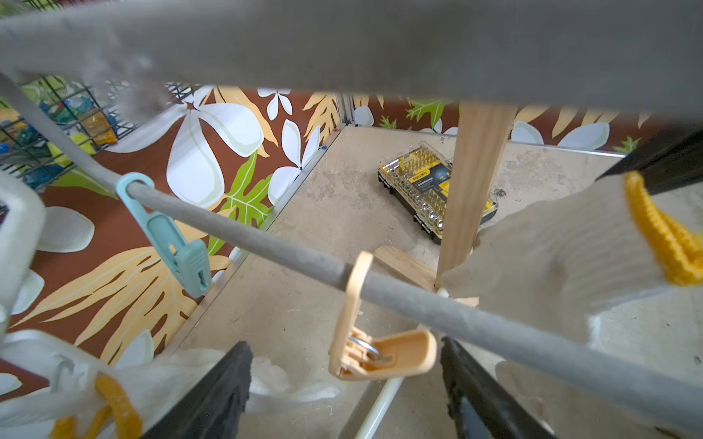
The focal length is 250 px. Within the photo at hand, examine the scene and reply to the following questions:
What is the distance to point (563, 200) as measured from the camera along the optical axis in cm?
13.4

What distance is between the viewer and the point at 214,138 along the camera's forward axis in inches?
14.97

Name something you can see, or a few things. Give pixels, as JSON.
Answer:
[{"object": "teal clip", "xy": [170, 243]}, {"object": "grey hanger", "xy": [266, 246]}, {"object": "orange clip", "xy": [364, 353]}]

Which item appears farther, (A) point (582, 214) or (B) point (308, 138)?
(B) point (308, 138)

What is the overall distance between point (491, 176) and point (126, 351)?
47.3 cm

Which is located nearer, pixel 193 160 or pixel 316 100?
pixel 193 160

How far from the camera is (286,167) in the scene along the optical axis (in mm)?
543

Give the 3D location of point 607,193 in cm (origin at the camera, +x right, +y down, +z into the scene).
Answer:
(11.9, -0.9, 11.3)

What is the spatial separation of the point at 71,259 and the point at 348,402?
13.25 inches

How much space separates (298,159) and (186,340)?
38.1 centimetres

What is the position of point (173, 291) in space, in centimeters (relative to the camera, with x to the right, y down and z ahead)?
(-26.7, 10.7, 37.4)

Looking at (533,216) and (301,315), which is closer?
(533,216)

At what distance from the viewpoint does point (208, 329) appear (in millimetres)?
363

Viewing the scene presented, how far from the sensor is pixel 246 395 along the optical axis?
91 millimetres

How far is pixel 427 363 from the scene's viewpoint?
3.31 inches

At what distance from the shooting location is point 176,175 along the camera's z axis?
0.343 metres

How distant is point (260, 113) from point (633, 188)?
18.68 inches

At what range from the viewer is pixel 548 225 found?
5.31 inches
